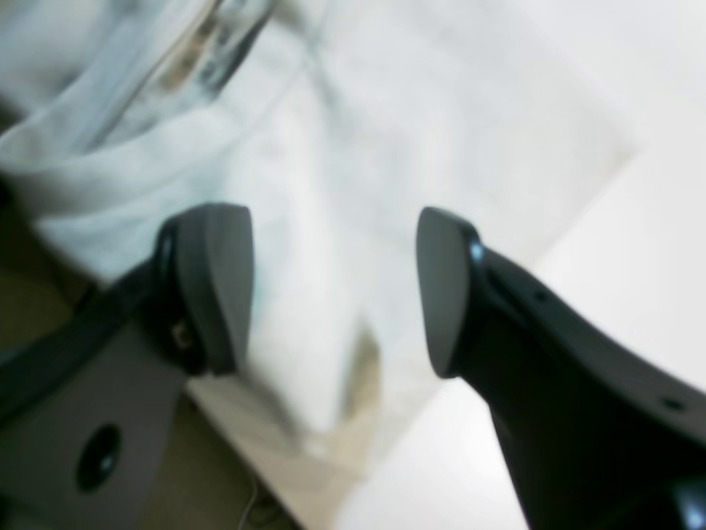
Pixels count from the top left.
From the look of it, pixel (645, 181) is 25 centimeters from the camera.
From the look of it, pixel (384, 450) is 21 centimeters from the camera.
From the look of it, pixel (265, 447) is 19 centimeters from the camera.
From the look of it, pixel (265, 440) is 19 centimeters from the camera.
From the look of it, pixel (97, 333) is 7 centimeters from the camera.
From the look of it, pixel (701, 138) is 27 centimeters from the camera.
